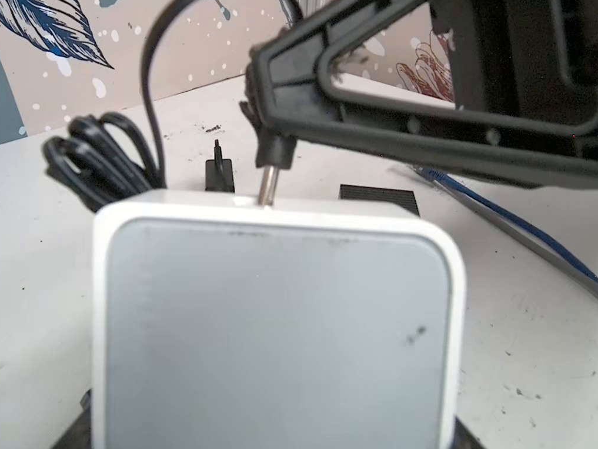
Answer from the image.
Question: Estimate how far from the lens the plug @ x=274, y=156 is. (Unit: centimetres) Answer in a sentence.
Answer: The depth is 8.5 cm.

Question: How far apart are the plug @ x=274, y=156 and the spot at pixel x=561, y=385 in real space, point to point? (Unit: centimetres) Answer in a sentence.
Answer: My estimate is 25.6 cm.

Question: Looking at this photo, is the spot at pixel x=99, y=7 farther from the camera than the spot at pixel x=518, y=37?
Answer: Yes

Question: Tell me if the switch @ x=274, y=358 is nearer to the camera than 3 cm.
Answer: No

